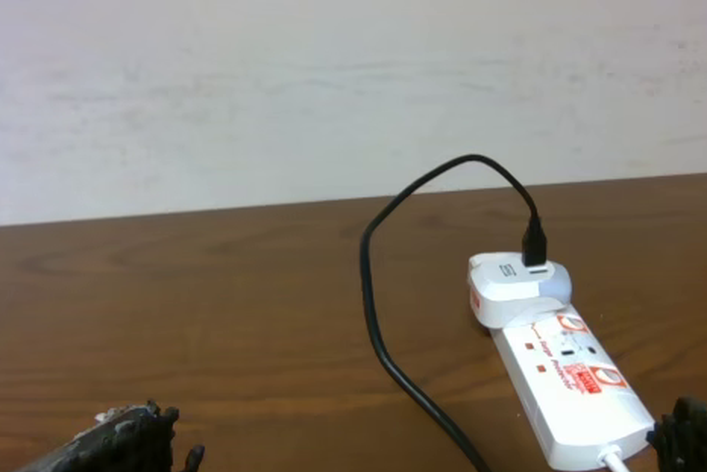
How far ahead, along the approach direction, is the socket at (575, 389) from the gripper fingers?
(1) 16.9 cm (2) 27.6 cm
(1)
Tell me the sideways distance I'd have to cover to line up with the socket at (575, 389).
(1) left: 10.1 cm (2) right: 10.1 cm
(2)
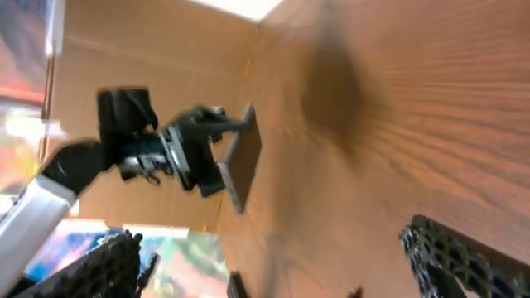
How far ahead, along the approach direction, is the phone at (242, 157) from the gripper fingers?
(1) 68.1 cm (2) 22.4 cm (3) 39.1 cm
(2)
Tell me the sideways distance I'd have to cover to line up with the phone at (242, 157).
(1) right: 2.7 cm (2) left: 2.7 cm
(2)
